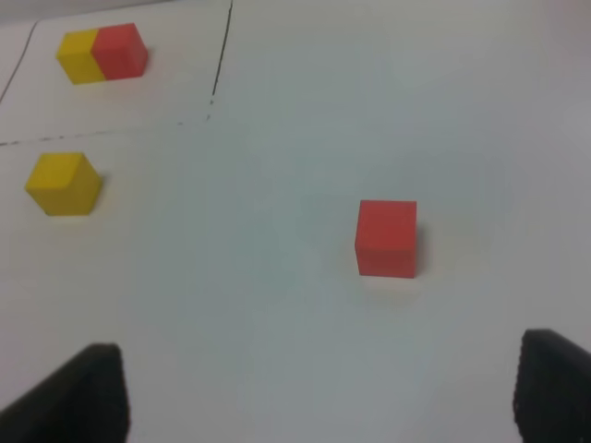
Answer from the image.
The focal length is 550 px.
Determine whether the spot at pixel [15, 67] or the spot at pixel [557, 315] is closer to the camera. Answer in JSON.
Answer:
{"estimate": "spot at pixel [557, 315]"}
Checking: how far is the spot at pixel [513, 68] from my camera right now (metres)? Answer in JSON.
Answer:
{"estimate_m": 0.498}
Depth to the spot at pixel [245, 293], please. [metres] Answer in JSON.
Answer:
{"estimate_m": 0.408}
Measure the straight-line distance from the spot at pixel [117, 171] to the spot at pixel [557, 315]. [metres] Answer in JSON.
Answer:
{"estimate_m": 0.385}
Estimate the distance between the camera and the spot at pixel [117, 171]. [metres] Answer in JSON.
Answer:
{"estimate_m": 0.522}
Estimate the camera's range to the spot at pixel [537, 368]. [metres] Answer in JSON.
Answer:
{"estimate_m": 0.109}
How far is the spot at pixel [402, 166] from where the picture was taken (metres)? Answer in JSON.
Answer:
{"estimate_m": 0.453}
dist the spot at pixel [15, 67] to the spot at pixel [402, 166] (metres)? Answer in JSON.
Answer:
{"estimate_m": 0.498}
